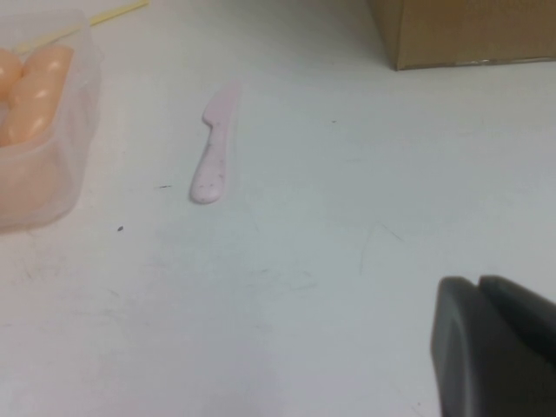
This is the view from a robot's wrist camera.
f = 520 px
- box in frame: Yes
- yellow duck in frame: No
